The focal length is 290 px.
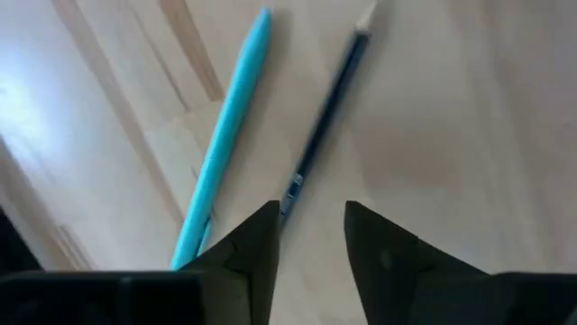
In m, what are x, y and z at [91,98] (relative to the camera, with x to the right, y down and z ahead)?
(-0.092, -0.031, 0.134)

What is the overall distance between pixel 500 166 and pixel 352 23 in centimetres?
8.4

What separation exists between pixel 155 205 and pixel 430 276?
12.9cm

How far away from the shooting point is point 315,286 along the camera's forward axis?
0.146 metres

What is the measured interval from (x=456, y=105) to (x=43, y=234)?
0.216 m

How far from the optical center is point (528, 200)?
12.1 cm

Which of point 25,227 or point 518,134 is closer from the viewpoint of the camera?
point 518,134

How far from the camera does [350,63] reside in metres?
0.115

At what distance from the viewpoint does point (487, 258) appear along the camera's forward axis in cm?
13.0

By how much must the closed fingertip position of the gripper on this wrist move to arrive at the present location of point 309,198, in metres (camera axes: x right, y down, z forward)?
(-0.001, -0.004, 0.024)

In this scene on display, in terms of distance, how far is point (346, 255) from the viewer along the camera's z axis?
139mm

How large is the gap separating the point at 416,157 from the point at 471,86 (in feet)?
0.112

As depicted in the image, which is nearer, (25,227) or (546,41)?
(546,41)

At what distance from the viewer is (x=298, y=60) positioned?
0.385ft

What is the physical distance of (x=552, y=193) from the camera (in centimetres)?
11.9

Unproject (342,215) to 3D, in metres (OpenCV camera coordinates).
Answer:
(0.024, 0.023, 0.134)

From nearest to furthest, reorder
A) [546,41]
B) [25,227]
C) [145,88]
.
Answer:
[546,41]
[145,88]
[25,227]

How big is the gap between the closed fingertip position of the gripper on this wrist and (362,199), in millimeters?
31

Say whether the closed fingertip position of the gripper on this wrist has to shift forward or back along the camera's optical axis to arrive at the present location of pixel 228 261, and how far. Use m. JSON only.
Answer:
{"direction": "back", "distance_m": 0.048}

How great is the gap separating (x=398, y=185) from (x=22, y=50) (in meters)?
0.180

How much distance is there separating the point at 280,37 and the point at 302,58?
0.039 feet

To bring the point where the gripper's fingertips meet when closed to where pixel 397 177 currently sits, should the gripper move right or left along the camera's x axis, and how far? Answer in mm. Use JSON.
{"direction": "right", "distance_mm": 36}

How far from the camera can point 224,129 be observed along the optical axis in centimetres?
12.3

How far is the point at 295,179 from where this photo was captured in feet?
0.431

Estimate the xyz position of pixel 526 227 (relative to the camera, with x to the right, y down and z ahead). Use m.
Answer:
(0.102, 0.027, 0.124)

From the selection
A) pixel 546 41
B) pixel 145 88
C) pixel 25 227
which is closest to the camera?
pixel 546 41
